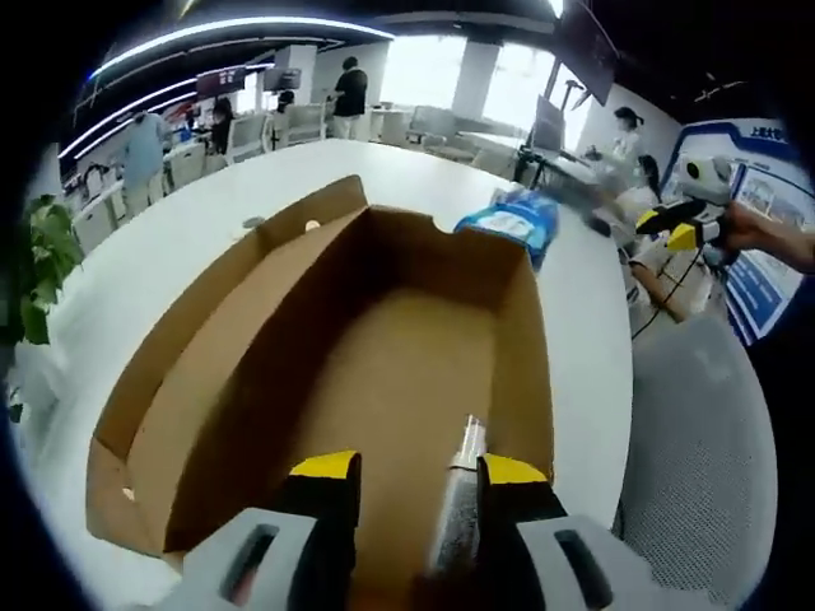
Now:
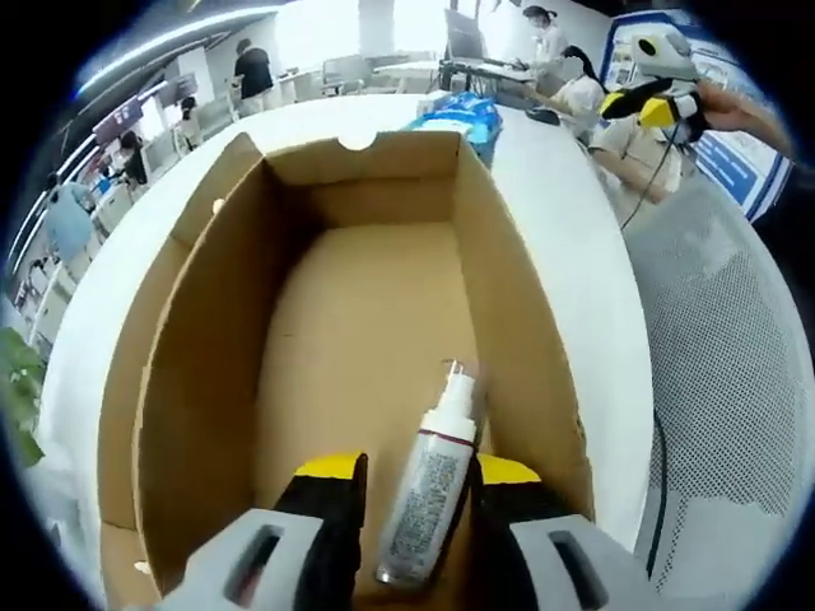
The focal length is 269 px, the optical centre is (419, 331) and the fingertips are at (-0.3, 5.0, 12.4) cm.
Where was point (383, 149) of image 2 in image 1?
[463, 239]
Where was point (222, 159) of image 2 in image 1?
[329, 189]
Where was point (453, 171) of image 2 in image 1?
[510, 274]
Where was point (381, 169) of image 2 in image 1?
[455, 252]
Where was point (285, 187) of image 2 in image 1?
[372, 235]
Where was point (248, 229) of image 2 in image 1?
[340, 263]
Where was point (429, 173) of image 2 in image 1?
[491, 268]
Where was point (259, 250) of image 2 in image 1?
[341, 282]
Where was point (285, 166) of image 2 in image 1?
[381, 220]
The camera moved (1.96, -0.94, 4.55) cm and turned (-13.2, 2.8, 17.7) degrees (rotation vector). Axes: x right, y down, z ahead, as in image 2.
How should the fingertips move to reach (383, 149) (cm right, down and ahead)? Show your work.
In image 1: (463, 239)
Lens distortion: too large to triangulate
Estimated depth ~ 16.0 cm
Right of the camera ~ -2.5 cm
Down from the camera ~ -13.1 cm
From the fingertips = (right, down, depth) - fingertips = (-2.5, -13.1, 16.0) - (-0.3, 5.0, 12.4) = (-2.2, -18.1, 3.6) cm
Between the fingers? no
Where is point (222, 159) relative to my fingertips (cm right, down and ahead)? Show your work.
In image 1: (329, 189)
Lens distortion: too large to triangulate
Estimated depth ~ 14.3 cm
Right of the camera ~ -16.4 cm
Down from the camera ~ -14.3 cm
From the fingertips = (right, down, depth) - fingertips = (-16.4, -14.3, 14.3) - (-0.3, 5.0, 12.4) = (-16.1, -19.3, 1.9) cm
Between the fingers? no
